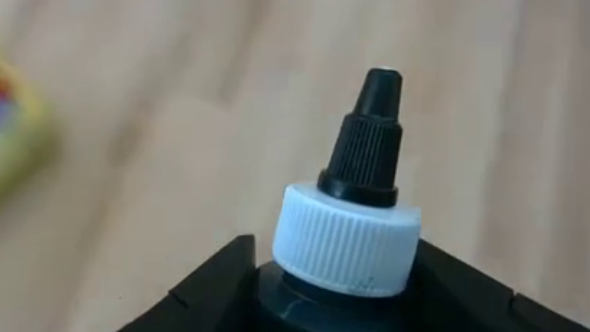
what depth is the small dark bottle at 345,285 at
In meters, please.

0.080 meters

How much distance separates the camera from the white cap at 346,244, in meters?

0.080 meters

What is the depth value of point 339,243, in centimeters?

8.0 centimeters

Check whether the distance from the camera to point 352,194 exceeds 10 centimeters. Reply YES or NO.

NO

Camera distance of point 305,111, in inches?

12.7 inches

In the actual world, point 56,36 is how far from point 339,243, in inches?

13.0 inches

